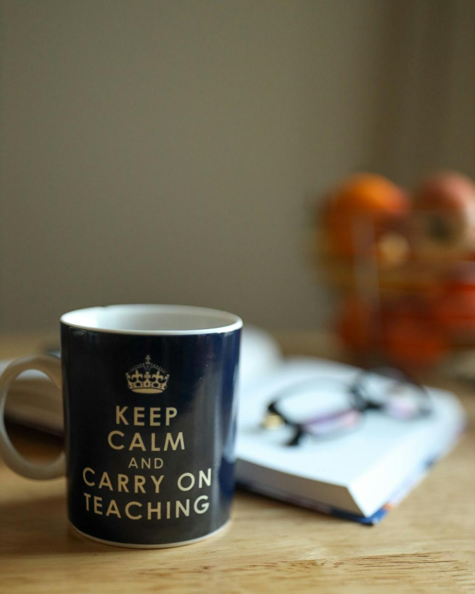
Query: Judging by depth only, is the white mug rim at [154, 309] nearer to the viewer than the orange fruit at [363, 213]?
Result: yep
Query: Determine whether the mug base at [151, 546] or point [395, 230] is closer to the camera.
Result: the mug base at [151, 546]
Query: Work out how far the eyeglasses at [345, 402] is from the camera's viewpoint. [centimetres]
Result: roughly 62.3cm
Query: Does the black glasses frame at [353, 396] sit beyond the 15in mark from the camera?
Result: yep
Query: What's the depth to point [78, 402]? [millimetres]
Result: roughly 449mm
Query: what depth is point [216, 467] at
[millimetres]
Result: roughly 458mm
